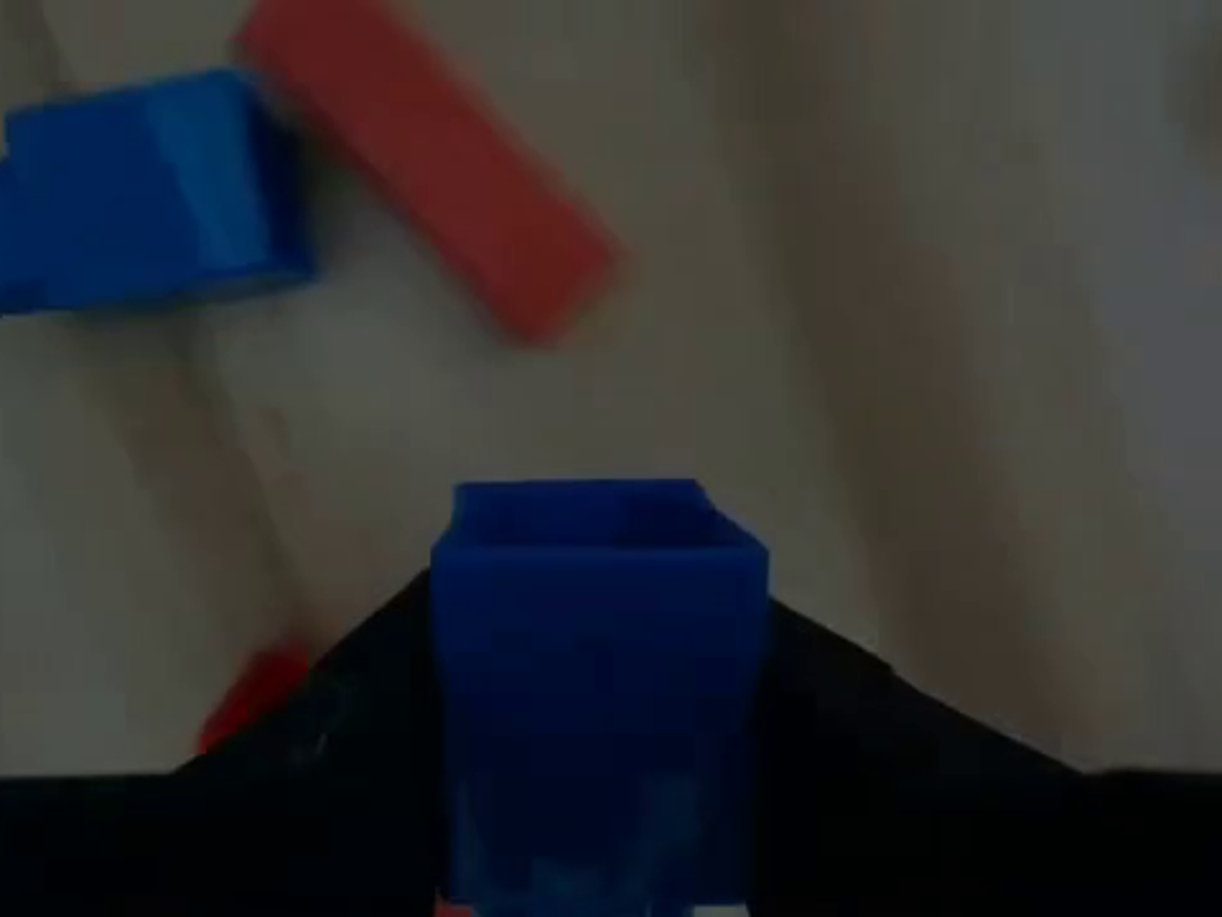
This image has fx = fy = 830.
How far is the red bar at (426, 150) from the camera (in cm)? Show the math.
True size ≈ 2.5 cm
Endpoints: (379, 195), (480, 100)
Apparent size = √((480 - 379)² + (195 - 100)²) = 139 px
Distance = focal length × true size / apparent size = 830 × 2.5 / 139 = 14.9 cm
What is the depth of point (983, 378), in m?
0.160
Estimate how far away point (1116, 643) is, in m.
0.166
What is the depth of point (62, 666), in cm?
17.6
